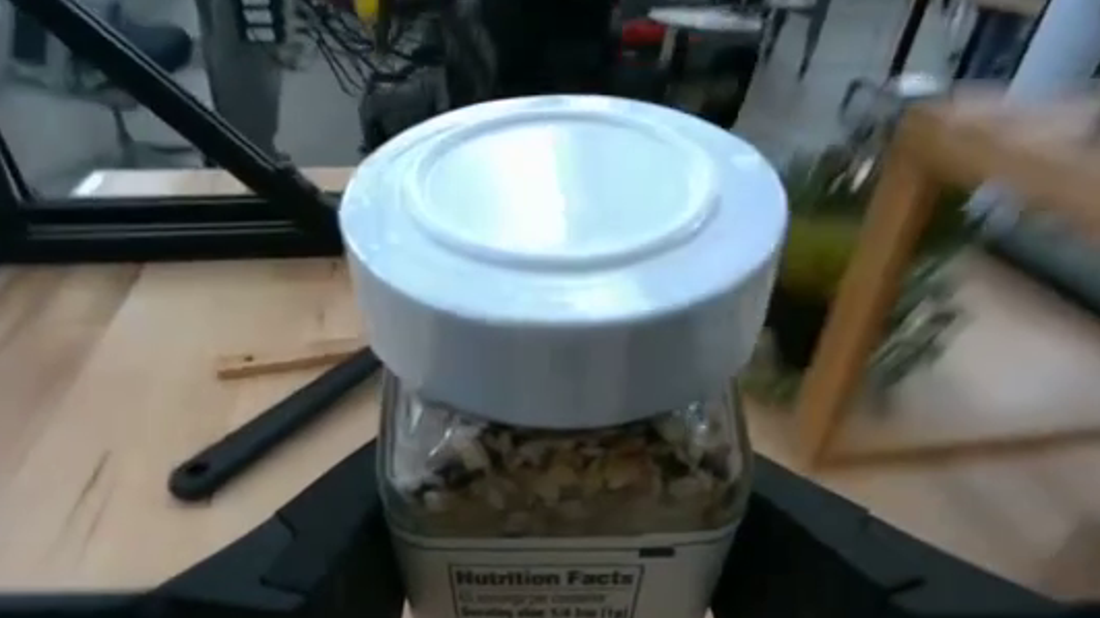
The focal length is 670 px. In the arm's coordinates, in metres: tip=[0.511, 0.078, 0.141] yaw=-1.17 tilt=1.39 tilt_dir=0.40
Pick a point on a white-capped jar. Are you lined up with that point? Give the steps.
White-capped jar: pixel (563, 352)
Spot straight below the gripper: (552, 463)
Error right in the picture ≈ -0.004 m
Error up in the picture ≈ -0.034 m, ignoring height (the point only appears above the landing spot because of the viewpoint)
Picture right, in the arm's axes = (cos(yaw), sin(yaw)) = (cos(-1.17), sin(-1.17)) = (0.390, -0.921)
Picture up, in the arm's axes = (-sin(yaw), cos(yaw)) = (0.921, 0.390)
Move = error right · picture right + error up · picture up = -0.004 · (0.390, -0.921) + (-0.034) · (0.921, 0.390) = (-0.033, -0.010) m
Target = tip + move = (0.511, 0.078) + (-0.033, -0.010) = (0.478, 0.068) m
Distance to move = √((-0.033)² + (-0.010)²) = 0.034 m
Lined up (within 0.02 m)? 0.034 ≥ 0.02, so no
